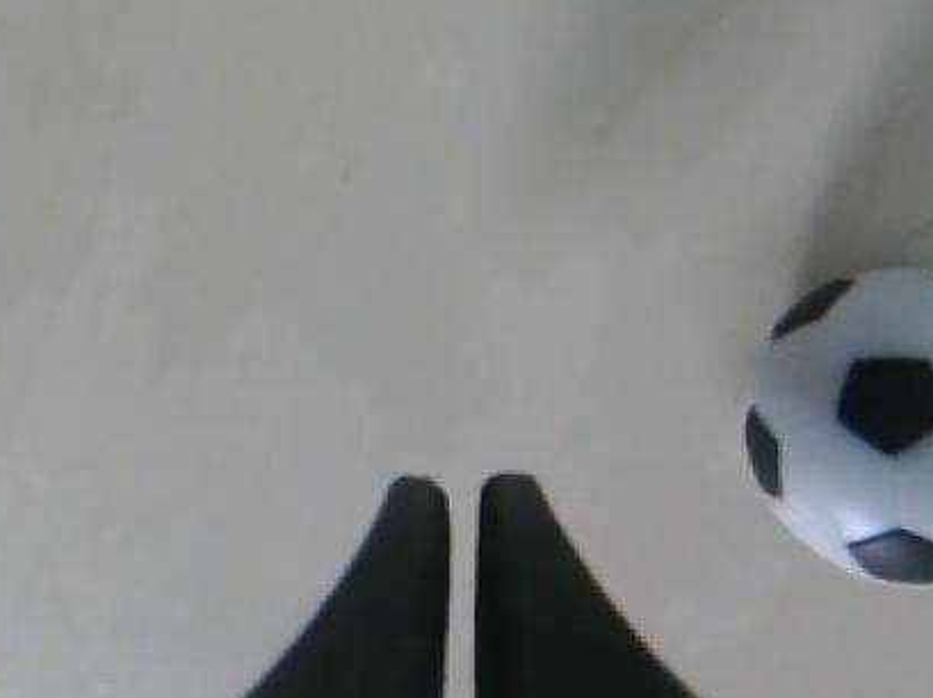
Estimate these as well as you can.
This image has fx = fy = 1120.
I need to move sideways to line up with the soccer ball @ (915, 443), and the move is 1.7 inches right.
